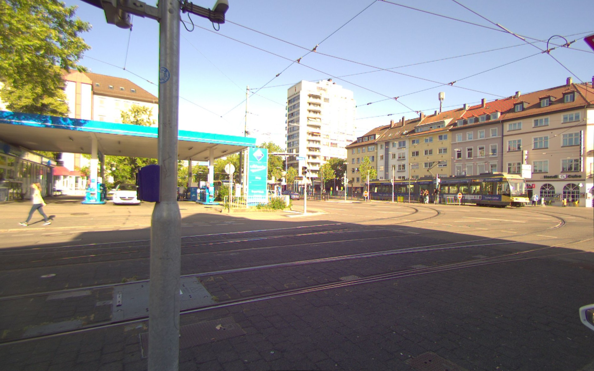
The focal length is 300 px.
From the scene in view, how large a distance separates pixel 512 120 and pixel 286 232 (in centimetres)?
5941

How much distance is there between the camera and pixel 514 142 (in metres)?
53.2

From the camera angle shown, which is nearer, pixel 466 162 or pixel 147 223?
pixel 147 223

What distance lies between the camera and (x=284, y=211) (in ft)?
59.0

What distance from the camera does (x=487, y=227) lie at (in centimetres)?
1168

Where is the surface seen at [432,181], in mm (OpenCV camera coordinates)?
(18095, -821, 41260)

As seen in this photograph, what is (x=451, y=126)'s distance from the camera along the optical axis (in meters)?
62.7

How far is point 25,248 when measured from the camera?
644 centimetres

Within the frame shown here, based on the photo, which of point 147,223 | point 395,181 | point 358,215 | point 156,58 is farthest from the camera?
point 395,181

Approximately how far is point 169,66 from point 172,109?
8.6 inches

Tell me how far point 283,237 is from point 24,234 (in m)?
7.63

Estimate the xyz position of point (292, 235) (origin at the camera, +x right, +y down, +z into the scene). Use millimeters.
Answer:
(-198, 1316, 8761)

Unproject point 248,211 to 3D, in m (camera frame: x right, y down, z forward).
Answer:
(-2.89, 1.33, 17.33)

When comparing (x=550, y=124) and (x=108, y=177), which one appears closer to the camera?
(x=550, y=124)

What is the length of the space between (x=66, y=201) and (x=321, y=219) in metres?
17.6

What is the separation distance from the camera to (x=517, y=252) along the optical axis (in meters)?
6.89

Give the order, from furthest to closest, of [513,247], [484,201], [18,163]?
[484,201] > [18,163] > [513,247]

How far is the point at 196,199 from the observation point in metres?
26.9

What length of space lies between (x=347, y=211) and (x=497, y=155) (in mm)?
49469

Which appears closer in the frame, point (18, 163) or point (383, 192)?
point (18, 163)

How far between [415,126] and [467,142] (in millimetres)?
13612

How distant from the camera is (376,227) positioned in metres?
11.0

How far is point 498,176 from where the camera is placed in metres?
30.3
